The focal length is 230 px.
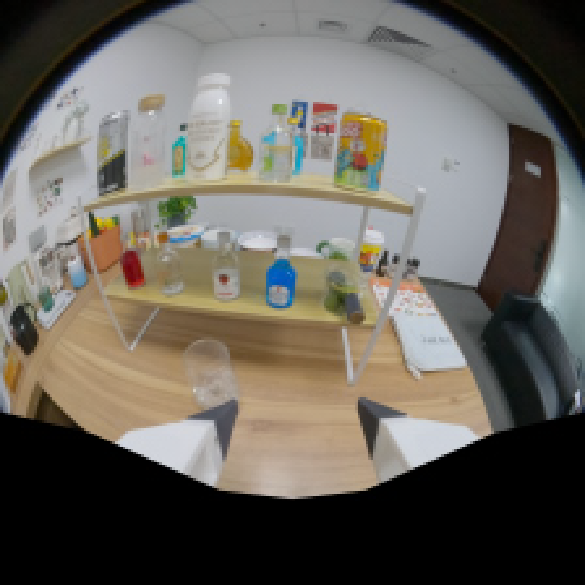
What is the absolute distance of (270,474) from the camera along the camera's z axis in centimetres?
25.3

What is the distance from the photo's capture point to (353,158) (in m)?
0.203

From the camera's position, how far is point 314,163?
68.38 inches

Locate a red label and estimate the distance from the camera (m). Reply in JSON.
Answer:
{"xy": [225, 278], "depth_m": 0.301}

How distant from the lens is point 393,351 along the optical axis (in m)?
0.478

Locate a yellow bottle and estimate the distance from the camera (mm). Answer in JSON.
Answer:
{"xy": [238, 147], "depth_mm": 295}

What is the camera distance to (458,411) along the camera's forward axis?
33.1 cm

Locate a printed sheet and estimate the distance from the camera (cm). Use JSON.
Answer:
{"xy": [424, 332], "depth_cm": 50.6}

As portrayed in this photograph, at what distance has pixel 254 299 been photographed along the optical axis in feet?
1.100

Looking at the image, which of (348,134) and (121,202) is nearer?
(348,134)

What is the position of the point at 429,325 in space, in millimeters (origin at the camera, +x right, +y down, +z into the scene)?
(370, 84, 535)

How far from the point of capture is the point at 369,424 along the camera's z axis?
106 millimetres

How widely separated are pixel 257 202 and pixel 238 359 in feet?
6.024

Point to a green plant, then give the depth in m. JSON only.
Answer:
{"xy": [176, 207], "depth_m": 1.299}

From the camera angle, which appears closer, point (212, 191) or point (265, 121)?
point (212, 191)

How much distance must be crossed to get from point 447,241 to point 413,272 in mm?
1880

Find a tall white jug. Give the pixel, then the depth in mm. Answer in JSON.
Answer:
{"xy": [210, 126], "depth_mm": 187}

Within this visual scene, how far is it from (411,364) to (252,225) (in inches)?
77.52

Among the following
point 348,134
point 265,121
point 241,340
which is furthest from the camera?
point 265,121

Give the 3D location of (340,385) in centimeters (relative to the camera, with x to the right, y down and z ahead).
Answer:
(9.1, 17.2, 40.1)

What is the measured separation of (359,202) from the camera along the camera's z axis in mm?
217

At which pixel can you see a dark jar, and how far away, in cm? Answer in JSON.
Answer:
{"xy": [343, 296], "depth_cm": 30.0}

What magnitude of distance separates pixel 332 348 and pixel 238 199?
6.164ft
